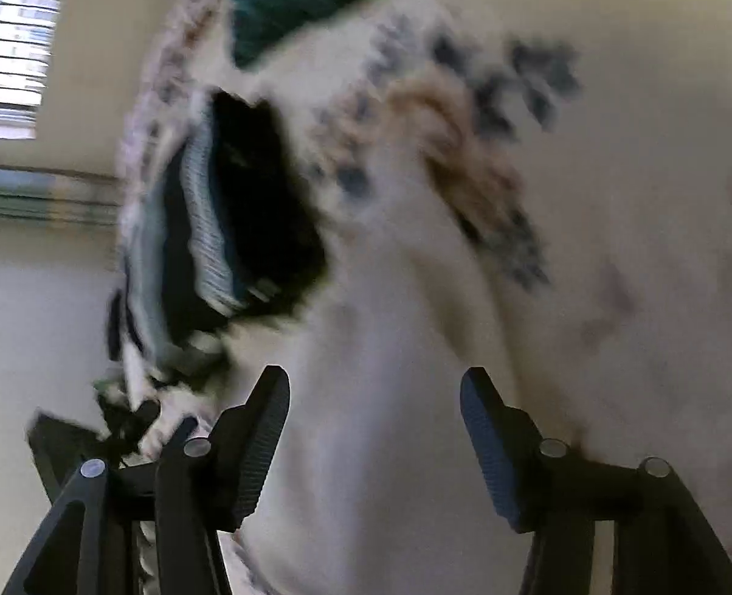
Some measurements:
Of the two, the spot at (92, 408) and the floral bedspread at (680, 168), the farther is the spot at (92, 408).
